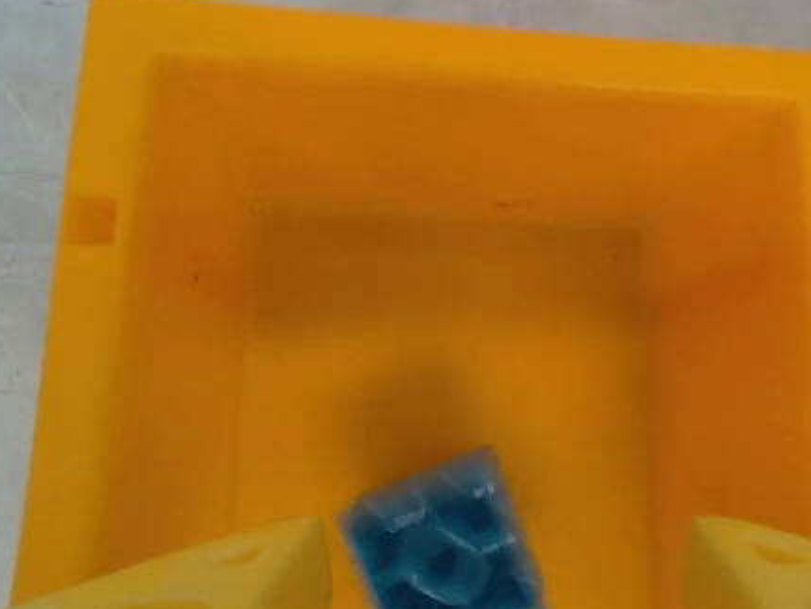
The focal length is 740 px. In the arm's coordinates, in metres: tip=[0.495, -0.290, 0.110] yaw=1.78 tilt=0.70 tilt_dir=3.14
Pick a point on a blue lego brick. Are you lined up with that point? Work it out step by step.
Blue lego brick: at (447, 565)
Where the gripper would land if it went straight down: (458, 519)
Error right in the image ≈ -0.002 m
Error up in the image ≈ -0.008 m
Image right, in the arm's axes = (cos(yaw), sin(yaw)) = (cos(1.78), sin(1.78)) = (-0.208, 0.978)
Image up, in the arm's axes = (-sin(yaw), cos(yaw)) = (-0.978, -0.208)
Move = error right × image right + error up × image up = -0.002 × (-0.208, 0.978) + (-0.008) × (-0.978, -0.208) = (0.008, 0.000) m
Target = tip + move = (0.495, -0.290) + (0.008, 0.000) = (0.503, -0.290) m
Distance to move = √(0.008² + 0.000²) = 0.008 m
Lined up (within 0.02 m)? 0.008 < 0.02, so yes
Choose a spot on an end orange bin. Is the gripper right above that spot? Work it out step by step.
End orange bin: at (369, 249)
Where the gripper would land if it went straight down: (458, 519)
Error right in the image ≈ -0.020 m
Error up in the image ≈ 0.061 m
Image right, in the arm's axes = (cos(yaw), sin(yaw)) = (cos(1.78), sin(1.78)) = (-0.208, 0.978)
Image up, in the arm's axes = (-sin(yaw), cos(yaw)) = (-0.978, -0.208)
Move = error right × image right + error up × image up = -0.020 × (-0.208, 0.978) + 0.061 × (-0.978, -0.208) = (-0.055, -0.032) m
Target = tip + move = (0.495, -0.290) + (-0.055, -0.032) = (0.440, -0.322) m
Distance to move = √((-0.055)² + (-0.032)²) = 0.064 m
Lined up (within 0.02 m)? 0.064 ≥ 0.02, so no
